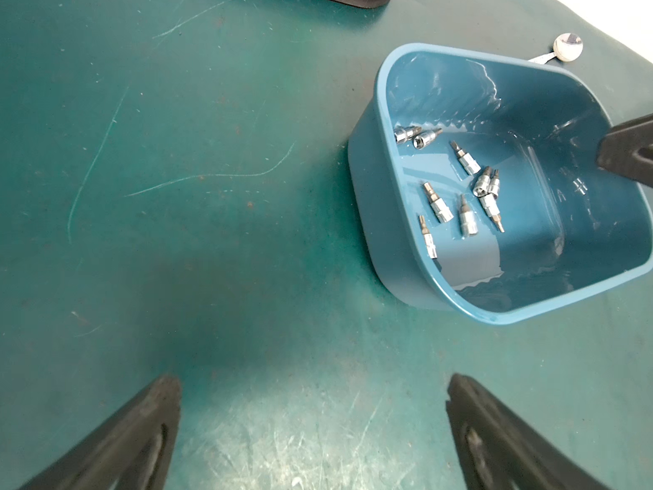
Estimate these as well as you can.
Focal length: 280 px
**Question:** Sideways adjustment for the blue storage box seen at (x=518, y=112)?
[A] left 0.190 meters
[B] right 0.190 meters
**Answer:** [B]

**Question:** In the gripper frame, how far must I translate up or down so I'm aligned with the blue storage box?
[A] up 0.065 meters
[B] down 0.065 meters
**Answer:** [A]

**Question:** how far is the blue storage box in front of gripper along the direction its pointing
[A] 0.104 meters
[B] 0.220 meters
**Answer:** [B]

